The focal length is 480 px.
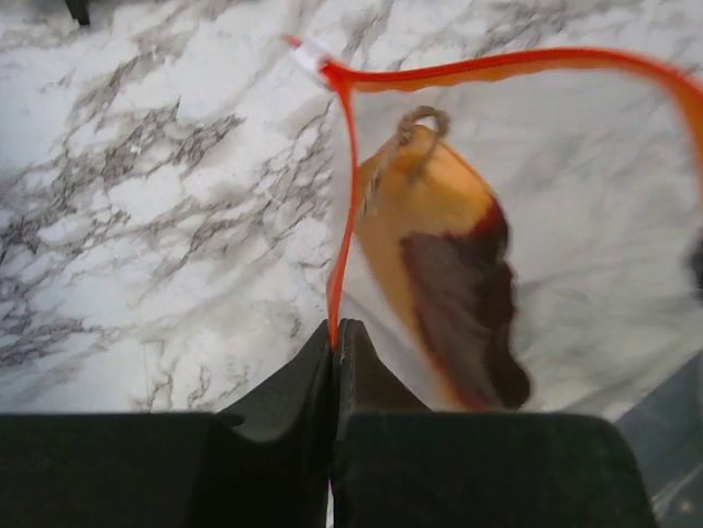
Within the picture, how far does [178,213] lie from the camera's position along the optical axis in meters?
0.383

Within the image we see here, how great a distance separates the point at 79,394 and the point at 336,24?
0.372 metres

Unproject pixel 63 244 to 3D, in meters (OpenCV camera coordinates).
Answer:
(-0.223, -0.015, 0.371)

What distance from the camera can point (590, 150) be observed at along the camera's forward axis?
16.65 inches

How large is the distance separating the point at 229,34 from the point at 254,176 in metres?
0.135

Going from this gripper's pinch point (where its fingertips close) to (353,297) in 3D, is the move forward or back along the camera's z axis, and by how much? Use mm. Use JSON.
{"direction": "forward", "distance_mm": 233}

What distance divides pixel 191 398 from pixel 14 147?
24.7cm

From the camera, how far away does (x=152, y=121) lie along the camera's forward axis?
398 millimetres

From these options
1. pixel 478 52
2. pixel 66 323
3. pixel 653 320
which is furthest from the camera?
pixel 478 52

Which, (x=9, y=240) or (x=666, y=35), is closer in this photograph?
(x=9, y=240)

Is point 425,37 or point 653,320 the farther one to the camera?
point 425,37

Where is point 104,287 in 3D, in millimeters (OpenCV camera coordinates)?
(-188, 18, 366)

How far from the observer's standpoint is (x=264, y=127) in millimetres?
405

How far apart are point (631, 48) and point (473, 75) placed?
6.39 inches

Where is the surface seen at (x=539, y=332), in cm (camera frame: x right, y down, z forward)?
(15.4, 5.6, 38.3)

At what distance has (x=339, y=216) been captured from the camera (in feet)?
1.287

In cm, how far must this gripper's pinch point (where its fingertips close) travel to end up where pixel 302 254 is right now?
23.8

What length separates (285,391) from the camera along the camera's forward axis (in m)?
0.088

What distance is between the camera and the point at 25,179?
1.247 feet

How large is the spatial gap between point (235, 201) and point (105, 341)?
0.473 ft

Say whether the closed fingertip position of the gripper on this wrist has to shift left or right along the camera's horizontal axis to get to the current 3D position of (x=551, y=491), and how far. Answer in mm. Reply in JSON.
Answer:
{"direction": "right", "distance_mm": 17}

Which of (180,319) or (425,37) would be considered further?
(425,37)

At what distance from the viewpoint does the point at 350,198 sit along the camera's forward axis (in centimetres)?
39.7

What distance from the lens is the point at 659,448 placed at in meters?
0.368

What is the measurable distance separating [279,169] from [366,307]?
0.440 ft

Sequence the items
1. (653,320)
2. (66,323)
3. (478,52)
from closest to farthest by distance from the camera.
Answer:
(66,323)
(653,320)
(478,52)

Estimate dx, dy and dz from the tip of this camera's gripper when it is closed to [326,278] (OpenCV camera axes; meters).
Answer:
(-0.016, -0.008, 0.231)
